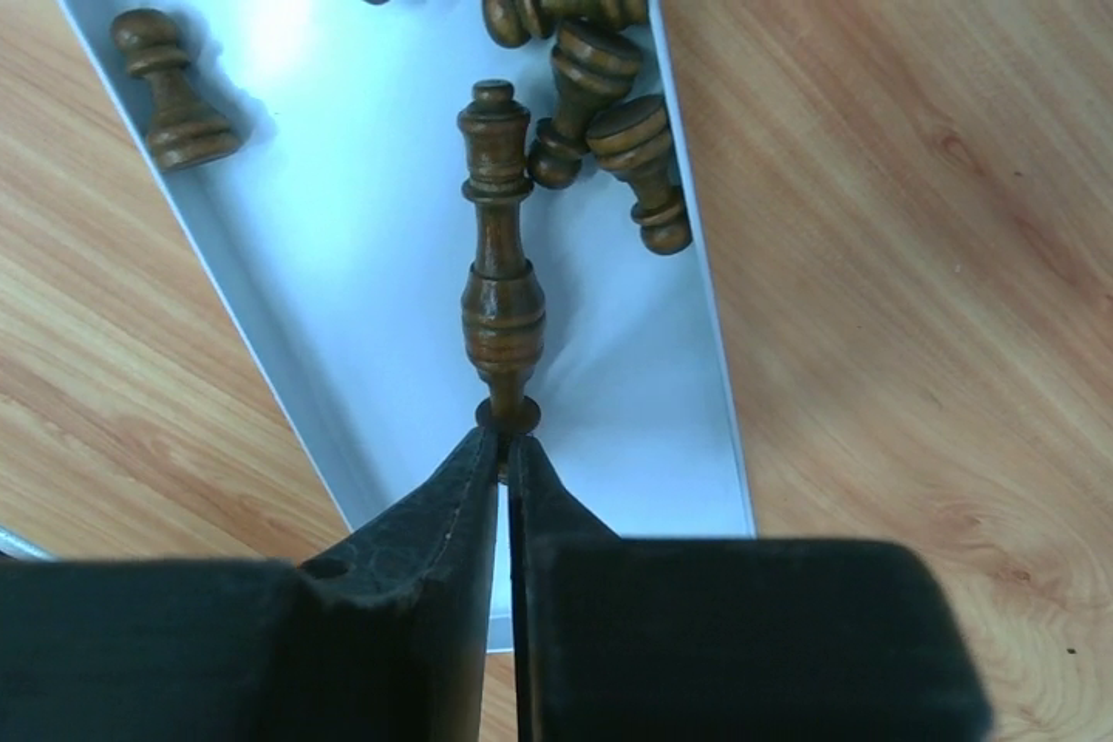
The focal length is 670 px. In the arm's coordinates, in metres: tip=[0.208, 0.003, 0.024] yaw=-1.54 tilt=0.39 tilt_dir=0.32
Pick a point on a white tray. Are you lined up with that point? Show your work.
White tray: at (328, 220)
Where the gripper would land: (510, 413)
Error right in the picture ≈ -0.039 m
Error up in the picture ≈ 0.047 m
Picture right, in the arm's axes = (cos(yaw), sin(yaw)) = (cos(-1.54), sin(-1.54)) = (0.031, -1.000)
Picture up, in the arm's axes = (-sin(yaw), cos(yaw)) = (1.000, 0.031)
Move = error right × picture right + error up × picture up = -0.039 × (0.031, -1.000) + 0.047 × (1.000, 0.031) = (0.046, 0.040) m
Goal = tip + move = (0.208, 0.003) + (0.046, 0.040) = (0.254, 0.043) m
Length of the move = √(0.046² + 0.040²) = 0.061 m
Lined up (within 0.02 m)? 0.061 ≥ 0.02, so no
